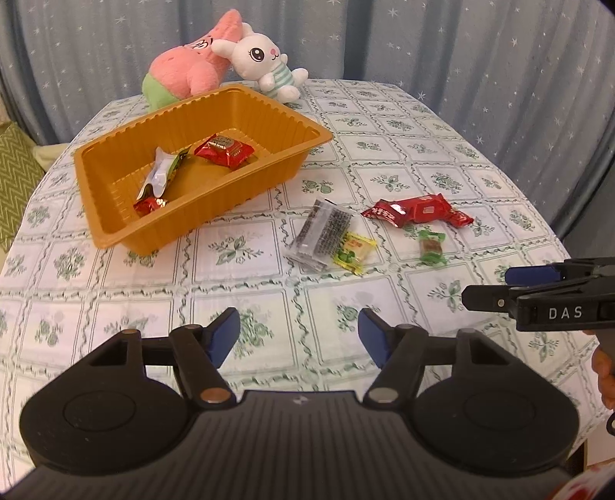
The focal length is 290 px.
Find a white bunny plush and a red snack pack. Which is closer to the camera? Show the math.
White bunny plush: at (265, 62), depth ≈ 43.9 cm
Red snack pack: at (225, 150), depth ≈ 33.7 cm
Comparison: 33.7 < 43.9
Closer to the camera: red snack pack
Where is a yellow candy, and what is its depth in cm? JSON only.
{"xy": [354, 250], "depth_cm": 27.1}
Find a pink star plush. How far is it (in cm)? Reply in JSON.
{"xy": [191, 65], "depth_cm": 38.5}
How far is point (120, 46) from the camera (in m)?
0.607
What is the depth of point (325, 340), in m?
0.222
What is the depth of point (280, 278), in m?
0.259
